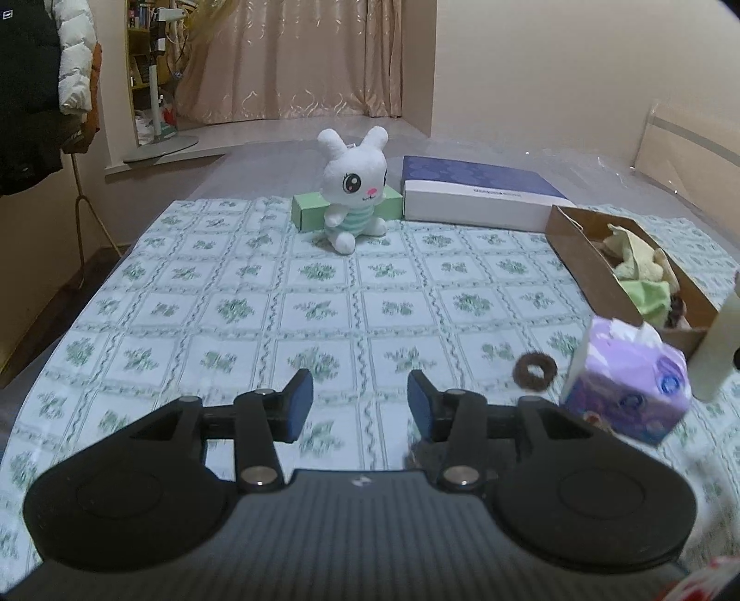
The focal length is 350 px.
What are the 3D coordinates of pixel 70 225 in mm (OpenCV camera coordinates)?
(-1245, -293, 1070)

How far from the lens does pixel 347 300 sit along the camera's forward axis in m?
0.428

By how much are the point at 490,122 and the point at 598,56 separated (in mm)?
725

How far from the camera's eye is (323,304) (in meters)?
0.420

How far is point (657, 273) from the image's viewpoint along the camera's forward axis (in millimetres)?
393

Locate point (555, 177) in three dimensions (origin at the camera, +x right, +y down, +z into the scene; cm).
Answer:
(62.1, -37.1, 92.9)

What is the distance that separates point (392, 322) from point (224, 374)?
19.4cm

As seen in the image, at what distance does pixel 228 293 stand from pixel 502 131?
1.351 metres

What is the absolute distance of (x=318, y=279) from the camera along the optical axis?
46.3 centimetres

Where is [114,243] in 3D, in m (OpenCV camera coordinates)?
(-1.217, -0.248, 1.381)

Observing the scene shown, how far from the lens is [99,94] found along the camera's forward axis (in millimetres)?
992

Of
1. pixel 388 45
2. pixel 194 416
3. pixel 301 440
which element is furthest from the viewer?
pixel 388 45

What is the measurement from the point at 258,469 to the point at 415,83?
173.3 centimetres

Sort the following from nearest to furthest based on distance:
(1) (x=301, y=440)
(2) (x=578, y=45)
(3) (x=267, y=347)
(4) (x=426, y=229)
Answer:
(1) (x=301, y=440), (3) (x=267, y=347), (4) (x=426, y=229), (2) (x=578, y=45)

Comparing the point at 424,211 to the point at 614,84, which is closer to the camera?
the point at 424,211

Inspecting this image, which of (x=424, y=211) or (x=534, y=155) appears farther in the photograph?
(x=534, y=155)

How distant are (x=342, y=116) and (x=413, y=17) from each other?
0.741 metres

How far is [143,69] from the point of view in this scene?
1.171m

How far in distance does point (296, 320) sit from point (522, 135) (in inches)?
54.83

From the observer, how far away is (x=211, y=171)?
88.3 cm

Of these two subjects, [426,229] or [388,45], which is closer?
[426,229]

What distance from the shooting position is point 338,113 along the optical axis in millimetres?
1876

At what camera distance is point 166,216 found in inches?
23.72
